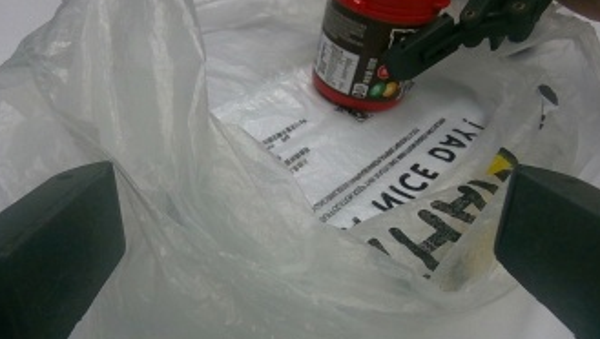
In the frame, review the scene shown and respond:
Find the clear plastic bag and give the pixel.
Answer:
(197,245)

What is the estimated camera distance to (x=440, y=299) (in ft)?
0.366

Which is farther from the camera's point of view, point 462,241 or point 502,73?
point 502,73

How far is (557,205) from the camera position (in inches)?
2.72

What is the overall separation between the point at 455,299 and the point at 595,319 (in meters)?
0.053

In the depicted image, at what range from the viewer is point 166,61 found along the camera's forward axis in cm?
11.9

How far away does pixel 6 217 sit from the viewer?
6.5 cm

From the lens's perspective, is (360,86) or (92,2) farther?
(360,86)

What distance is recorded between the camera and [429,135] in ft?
0.846

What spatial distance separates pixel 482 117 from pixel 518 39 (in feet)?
0.234

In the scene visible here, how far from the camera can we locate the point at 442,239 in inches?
6.14

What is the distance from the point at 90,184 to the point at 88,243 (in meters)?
0.012

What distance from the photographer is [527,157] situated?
196 millimetres

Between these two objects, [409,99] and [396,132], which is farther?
[409,99]

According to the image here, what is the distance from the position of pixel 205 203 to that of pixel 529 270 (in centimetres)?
8.3

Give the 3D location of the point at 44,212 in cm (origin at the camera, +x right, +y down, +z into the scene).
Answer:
(-4.4, 0.7, 6.5)

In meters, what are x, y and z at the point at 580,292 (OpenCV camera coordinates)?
(0.047, 0.020, 0.066)

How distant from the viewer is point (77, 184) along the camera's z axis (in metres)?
0.076
